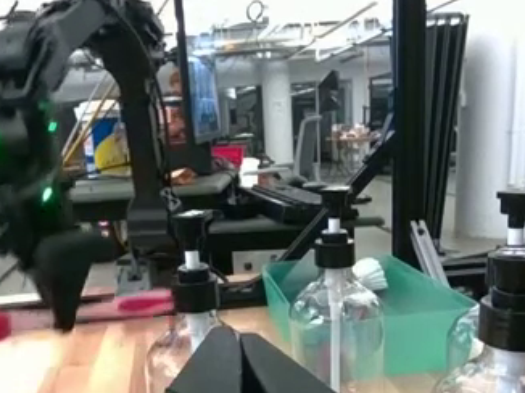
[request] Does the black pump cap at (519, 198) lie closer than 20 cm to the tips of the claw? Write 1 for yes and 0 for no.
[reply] 0
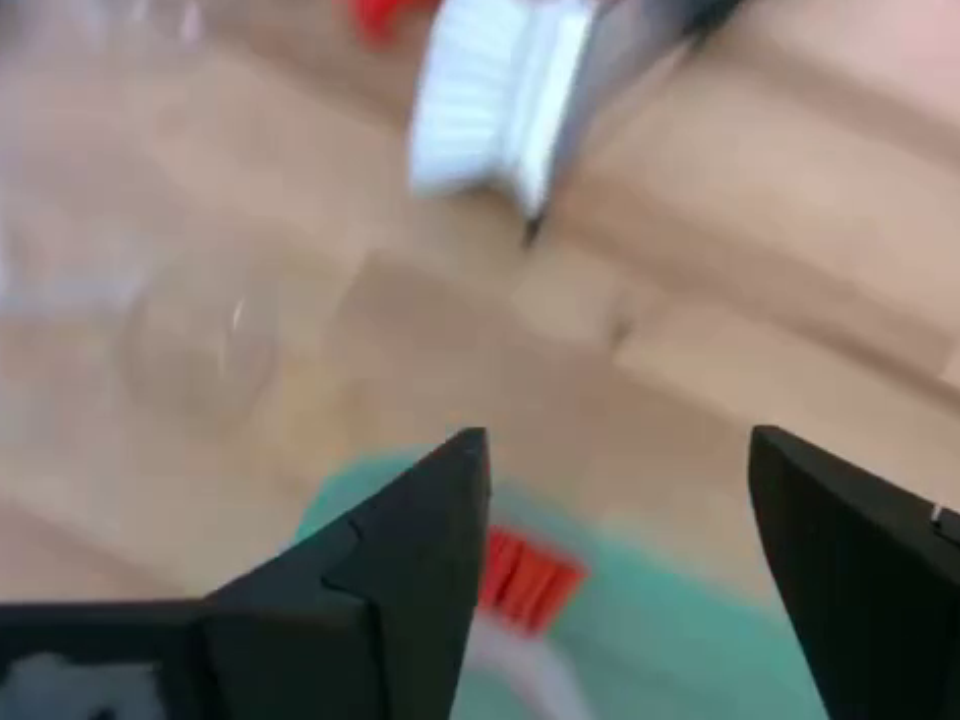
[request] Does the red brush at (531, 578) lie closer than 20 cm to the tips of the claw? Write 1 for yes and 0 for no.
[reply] 1
